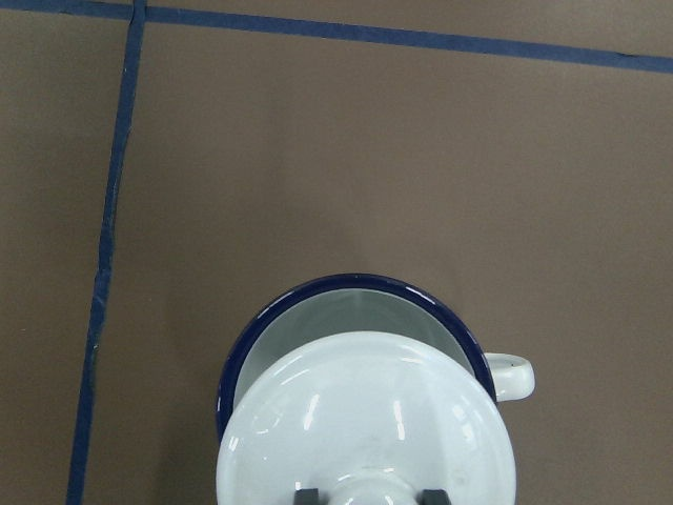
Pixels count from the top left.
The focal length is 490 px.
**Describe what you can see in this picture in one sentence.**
Your gripper is at a white domed lid that partly covers a white container with a dark blue rim and a white handle, on a brown surface marked with blue tape.

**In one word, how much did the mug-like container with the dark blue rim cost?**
Unknown

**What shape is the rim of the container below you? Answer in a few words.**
Round, like a circle

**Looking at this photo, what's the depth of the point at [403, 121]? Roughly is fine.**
30 centimeters

